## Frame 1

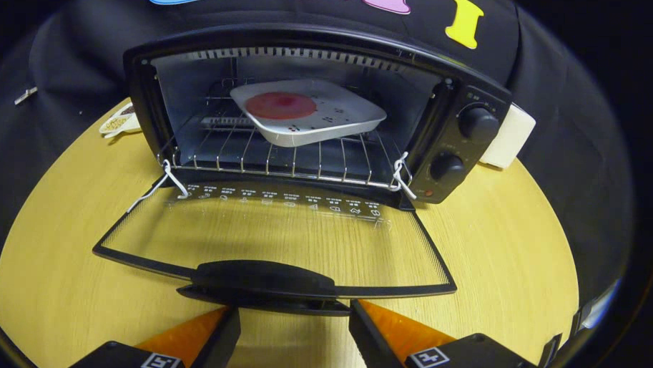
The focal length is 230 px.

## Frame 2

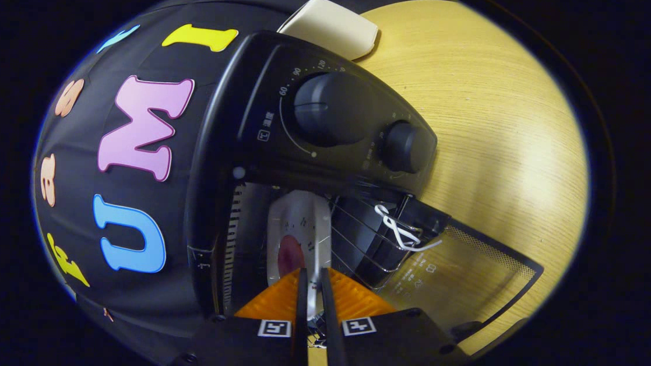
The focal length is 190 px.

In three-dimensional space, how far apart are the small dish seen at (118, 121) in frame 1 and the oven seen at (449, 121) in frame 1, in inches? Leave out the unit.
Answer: 21.8
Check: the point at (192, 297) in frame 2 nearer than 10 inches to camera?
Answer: Nope.
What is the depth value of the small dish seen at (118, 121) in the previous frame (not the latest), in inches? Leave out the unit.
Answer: 12.9
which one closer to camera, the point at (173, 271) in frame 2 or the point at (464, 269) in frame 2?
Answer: point at (464, 269) in frame 2
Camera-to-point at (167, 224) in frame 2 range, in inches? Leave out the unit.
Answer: 18.4
